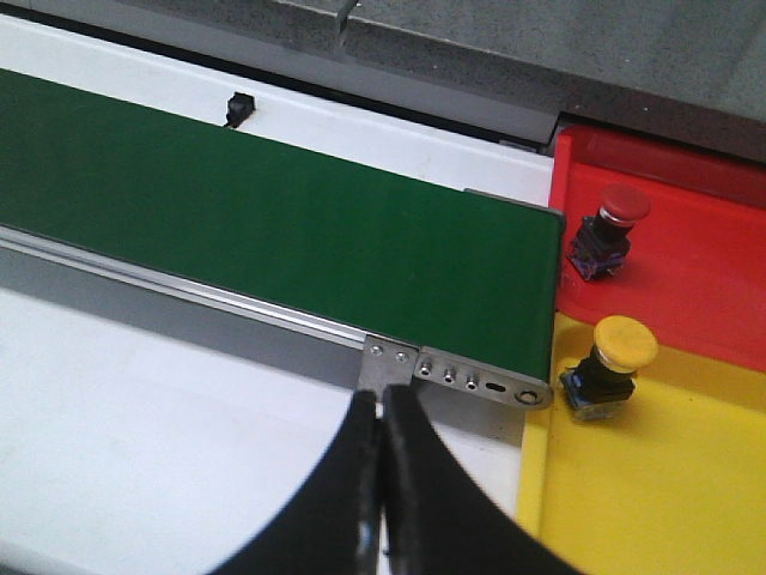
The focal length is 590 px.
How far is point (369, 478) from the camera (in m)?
0.082
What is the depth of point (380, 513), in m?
0.084
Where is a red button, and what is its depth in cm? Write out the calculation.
Pixel: (624, 200)
Opposite edges: (602, 202), (649, 202)
Apparent span = 649 - 602 = 47 px
Real span ≈ 3.5 cm
Depth = focal length * real span / apparent span = 590 * 3.5 / 47 = 43.9 cm
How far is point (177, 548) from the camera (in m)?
0.325
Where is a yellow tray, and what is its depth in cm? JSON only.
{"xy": [650, 490], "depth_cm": 37.3}
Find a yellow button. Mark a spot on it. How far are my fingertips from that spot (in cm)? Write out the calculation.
Where the fingertips would meet: pixel (394, 435), depth ≈ 11.7 cm
Yellow button: pixel (626, 344), depth ≈ 35.2 cm
Forward = object depth - fingertip depth = 35.2 - 11.7 = 23.5 cm
Right of the fingertips ≈ 14.4 cm
Down from the fingertips ≈ 1.0 cm
Straight-line distance = sqrt(forward^2 + right^2 + down^2) = sqrt(23.5^2 + 14.4^2 + 1.0^2) = 27.6 cm
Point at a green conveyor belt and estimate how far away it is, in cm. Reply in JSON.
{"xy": [368, 248], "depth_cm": 39.5}
